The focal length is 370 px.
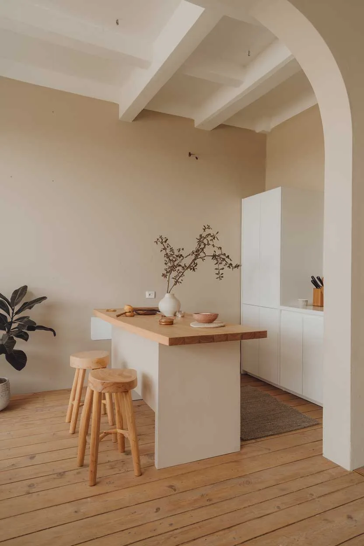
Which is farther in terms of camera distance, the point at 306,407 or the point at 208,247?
the point at 208,247

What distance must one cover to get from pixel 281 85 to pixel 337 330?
2.74 metres

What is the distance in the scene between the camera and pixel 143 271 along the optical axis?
412 centimetres

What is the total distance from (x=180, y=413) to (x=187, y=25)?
2.59 m

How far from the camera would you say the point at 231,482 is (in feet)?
6.72

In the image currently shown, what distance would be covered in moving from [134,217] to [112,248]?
421 mm

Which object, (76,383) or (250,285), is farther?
(250,285)

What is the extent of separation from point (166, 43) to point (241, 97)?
1064mm

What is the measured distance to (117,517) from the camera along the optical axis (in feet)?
5.68

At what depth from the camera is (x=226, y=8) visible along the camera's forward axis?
7.58 ft

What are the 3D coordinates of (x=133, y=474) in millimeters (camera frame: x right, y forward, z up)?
(-276, 2117, -1143)

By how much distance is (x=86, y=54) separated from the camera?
3373 millimetres

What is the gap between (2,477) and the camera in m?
2.08

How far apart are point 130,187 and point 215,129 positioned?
4.49ft

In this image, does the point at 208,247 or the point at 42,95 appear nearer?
the point at 42,95

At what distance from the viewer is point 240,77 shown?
353 centimetres

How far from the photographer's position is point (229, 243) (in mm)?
4535

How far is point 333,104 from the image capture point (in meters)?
2.27

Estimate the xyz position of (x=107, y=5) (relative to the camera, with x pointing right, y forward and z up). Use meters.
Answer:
(-0.54, 2.73, 1.95)

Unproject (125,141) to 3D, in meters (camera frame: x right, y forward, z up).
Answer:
(-0.61, 4.07, 1.43)

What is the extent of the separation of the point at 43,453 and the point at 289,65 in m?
3.47

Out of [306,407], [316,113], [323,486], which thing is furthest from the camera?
[316,113]

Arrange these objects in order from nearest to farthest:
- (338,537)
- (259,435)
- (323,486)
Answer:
(338,537), (323,486), (259,435)
